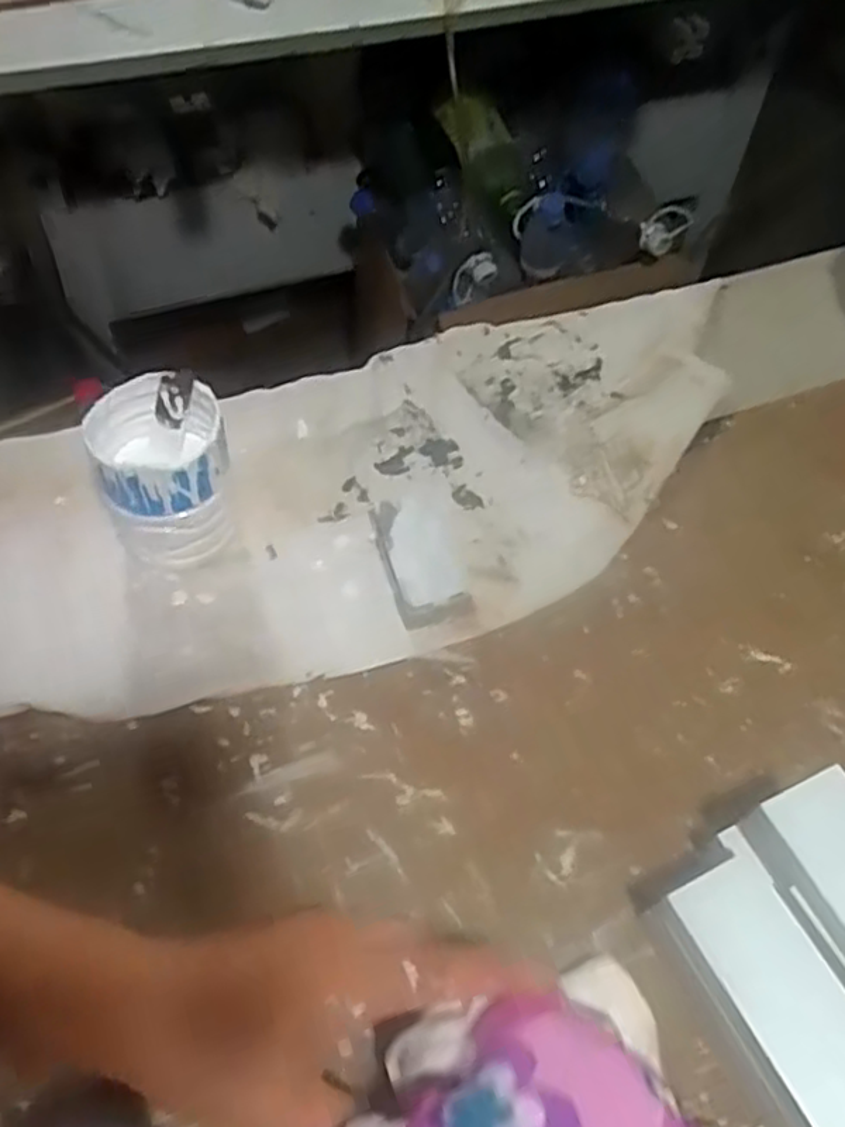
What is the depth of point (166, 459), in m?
0.416
